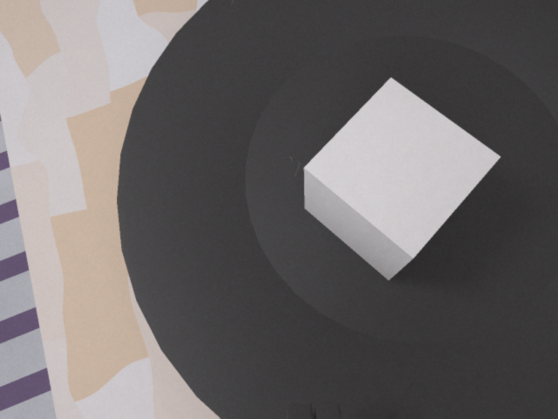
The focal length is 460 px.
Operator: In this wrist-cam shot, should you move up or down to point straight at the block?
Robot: up
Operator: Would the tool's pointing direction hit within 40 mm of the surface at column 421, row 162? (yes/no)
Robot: No
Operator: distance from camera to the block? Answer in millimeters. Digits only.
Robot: 141
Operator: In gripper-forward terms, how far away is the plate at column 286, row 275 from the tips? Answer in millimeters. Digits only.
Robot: 59
